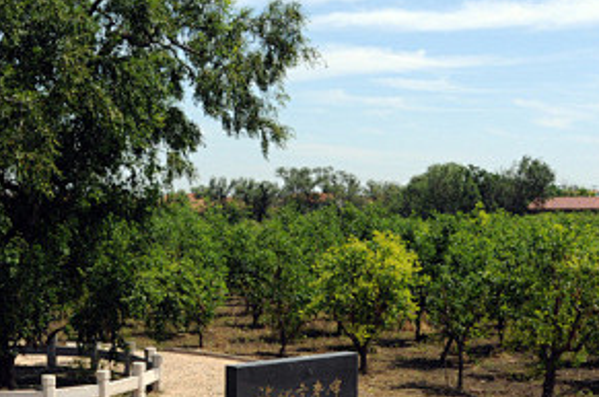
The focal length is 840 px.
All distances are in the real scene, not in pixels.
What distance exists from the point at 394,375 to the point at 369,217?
1634 centimetres

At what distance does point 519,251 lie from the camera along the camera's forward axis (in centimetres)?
2052

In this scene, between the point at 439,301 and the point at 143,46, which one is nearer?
the point at 143,46

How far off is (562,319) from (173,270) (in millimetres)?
11128

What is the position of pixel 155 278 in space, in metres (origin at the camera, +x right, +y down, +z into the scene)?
(-3.20, 1.78, 18.42)

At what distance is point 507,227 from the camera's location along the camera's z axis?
33.8m

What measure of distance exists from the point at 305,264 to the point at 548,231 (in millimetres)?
8829

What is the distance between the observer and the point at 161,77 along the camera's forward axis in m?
17.5

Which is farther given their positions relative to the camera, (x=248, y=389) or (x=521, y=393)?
(x=521, y=393)

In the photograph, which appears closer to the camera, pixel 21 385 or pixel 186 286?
pixel 21 385

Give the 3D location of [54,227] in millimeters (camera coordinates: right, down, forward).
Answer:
(-5083, 601, 16961)

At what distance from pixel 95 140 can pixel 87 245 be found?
7.85 ft

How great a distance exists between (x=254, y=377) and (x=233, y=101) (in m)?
8.55

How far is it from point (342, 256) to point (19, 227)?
356 inches

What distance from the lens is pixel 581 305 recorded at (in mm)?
18056

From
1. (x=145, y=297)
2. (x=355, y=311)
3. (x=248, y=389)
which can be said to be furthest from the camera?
(x=355, y=311)

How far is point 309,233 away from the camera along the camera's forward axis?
34.1 meters

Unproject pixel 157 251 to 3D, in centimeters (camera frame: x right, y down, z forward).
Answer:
(-324, 122, 1895)

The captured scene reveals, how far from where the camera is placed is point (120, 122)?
15477mm

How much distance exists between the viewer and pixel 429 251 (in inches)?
1156

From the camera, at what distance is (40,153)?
46.8 feet

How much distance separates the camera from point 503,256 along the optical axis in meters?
21.3

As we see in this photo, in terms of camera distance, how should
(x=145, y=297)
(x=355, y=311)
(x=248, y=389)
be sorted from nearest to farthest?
(x=248, y=389) < (x=145, y=297) < (x=355, y=311)
